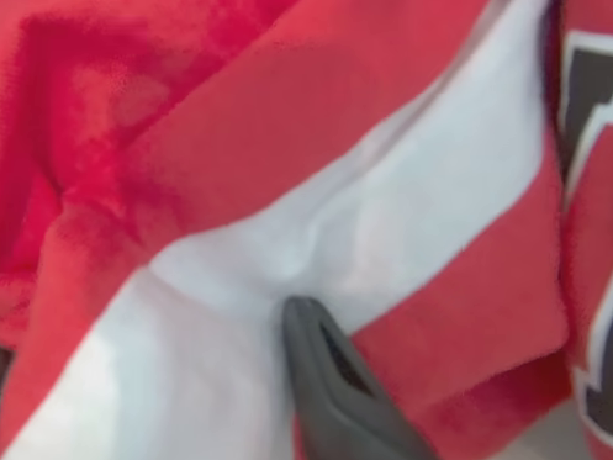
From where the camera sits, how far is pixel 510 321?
107mm

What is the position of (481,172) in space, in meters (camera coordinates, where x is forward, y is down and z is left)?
(0.103, -0.009, -0.026)

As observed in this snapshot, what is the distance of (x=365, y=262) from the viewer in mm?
101

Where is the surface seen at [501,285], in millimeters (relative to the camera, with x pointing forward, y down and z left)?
(106, 9, -30)

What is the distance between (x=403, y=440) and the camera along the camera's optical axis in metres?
0.077

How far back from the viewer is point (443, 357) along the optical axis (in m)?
0.107

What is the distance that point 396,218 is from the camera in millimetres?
100

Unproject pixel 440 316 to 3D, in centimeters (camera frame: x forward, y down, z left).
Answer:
(10.5, 1.4, -2.1)

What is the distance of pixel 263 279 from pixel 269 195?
0.013m

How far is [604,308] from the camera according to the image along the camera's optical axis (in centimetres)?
10.4

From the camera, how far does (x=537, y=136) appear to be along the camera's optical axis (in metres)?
0.106

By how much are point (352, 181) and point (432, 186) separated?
1.2 cm

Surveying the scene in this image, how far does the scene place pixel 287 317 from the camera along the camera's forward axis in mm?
97

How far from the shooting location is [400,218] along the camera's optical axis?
0.101 meters
